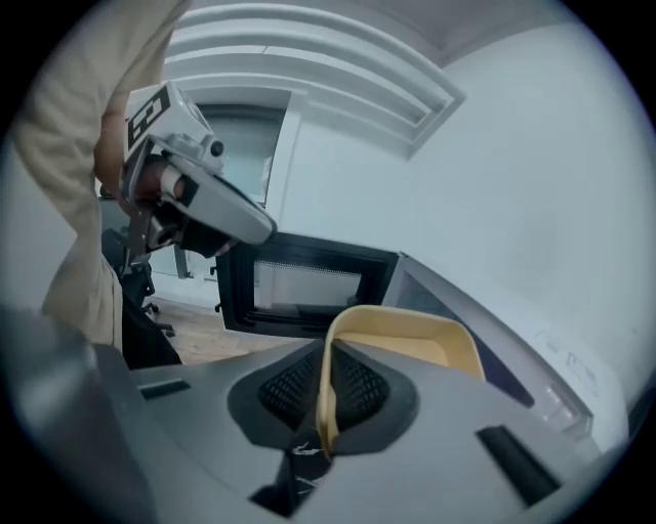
**I'm checking: the yellow container further than 33 cm from the camera? Yes or no?**
no

